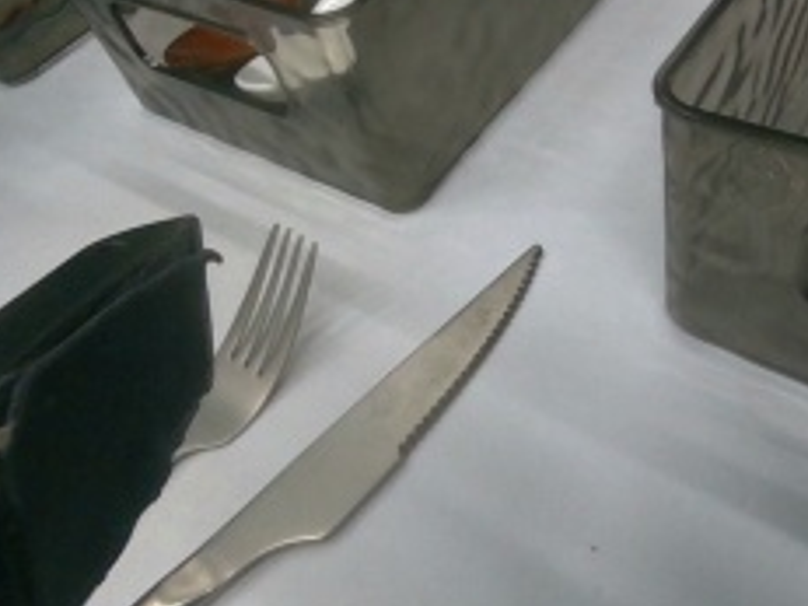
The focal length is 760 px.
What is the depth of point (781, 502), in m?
0.17
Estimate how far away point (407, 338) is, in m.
0.21
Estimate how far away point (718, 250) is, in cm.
16.4
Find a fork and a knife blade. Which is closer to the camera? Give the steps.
Fork: at (260, 341), depth ≈ 21.3 cm
Knife blade: at (309, 499), depth ≈ 18.3 cm
Compare the depths: 18.3 < 21.3
Closer: knife blade
